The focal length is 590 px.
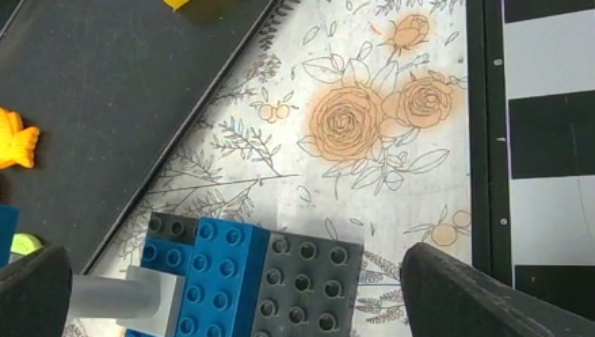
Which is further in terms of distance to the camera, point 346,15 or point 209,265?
point 346,15

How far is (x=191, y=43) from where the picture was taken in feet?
1.198

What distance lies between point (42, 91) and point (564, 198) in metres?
0.343

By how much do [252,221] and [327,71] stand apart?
9.1 centimetres

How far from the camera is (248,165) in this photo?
0.330m

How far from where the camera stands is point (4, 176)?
0.409m

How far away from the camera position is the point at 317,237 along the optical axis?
0.996 feet

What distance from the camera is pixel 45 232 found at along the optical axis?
0.379 meters

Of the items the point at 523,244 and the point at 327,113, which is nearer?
the point at 523,244

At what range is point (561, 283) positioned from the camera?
23.7cm

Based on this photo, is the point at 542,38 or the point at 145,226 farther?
the point at 145,226

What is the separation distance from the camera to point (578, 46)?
10.08 inches

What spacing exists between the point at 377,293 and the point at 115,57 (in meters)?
0.235

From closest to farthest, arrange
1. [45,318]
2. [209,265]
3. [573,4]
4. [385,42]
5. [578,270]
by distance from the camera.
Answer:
[45,318] → [578,270] → [573,4] → [209,265] → [385,42]

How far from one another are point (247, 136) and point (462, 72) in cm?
11.9

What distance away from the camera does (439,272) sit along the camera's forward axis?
125 mm

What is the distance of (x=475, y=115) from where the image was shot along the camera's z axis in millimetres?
268

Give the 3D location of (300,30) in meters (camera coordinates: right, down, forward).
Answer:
(0.001, -0.078, 0.337)

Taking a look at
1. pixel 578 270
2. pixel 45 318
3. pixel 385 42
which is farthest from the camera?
pixel 385 42

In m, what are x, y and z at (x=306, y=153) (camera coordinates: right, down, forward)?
(0.004, -0.008, 0.317)

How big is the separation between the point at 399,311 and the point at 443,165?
0.237 feet

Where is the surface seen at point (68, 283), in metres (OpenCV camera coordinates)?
(-0.058, 0.029, 0.142)

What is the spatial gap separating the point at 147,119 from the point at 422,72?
0.170 m
